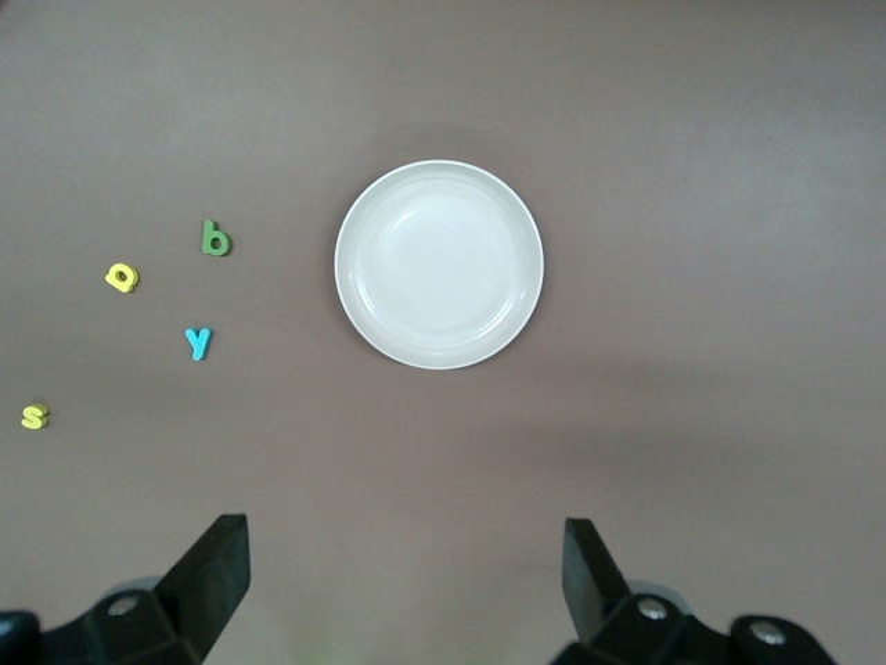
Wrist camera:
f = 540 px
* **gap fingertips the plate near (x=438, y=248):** 39 cm
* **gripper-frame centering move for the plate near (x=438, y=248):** 1 cm right and 10 cm up
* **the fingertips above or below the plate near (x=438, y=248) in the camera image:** below
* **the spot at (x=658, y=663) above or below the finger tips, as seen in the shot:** below
